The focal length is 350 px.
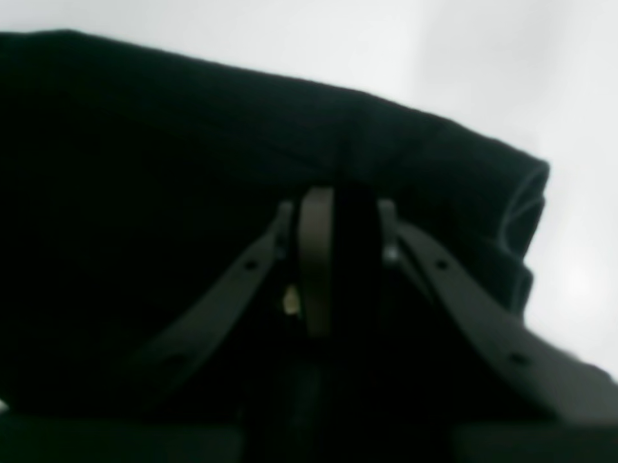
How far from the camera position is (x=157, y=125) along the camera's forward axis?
0.14 m

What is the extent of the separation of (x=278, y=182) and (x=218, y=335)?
0.247 feet

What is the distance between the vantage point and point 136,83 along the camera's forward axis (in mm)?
135

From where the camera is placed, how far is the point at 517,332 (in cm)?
5.9

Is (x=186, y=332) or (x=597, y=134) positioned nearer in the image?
(x=186, y=332)

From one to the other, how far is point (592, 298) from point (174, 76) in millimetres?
165

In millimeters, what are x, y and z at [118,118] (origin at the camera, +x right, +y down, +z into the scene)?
(-69, -41, 136)

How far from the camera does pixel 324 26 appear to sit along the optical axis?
0.404ft

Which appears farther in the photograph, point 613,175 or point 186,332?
point 613,175

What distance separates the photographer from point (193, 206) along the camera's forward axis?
137 millimetres

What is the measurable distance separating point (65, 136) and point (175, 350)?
118 mm

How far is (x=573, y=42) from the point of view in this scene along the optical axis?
106mm

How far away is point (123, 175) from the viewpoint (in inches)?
5.53

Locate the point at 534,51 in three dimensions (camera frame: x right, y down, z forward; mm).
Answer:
(75, -60, 109)

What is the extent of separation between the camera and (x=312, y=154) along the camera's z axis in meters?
0.13

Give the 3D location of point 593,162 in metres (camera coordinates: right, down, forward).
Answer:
(0.094, -0.023, 0.107)

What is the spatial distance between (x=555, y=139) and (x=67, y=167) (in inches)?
6.90

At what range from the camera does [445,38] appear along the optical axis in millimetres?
115

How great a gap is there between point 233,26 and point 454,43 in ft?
0.26

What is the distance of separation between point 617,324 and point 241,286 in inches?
4.90
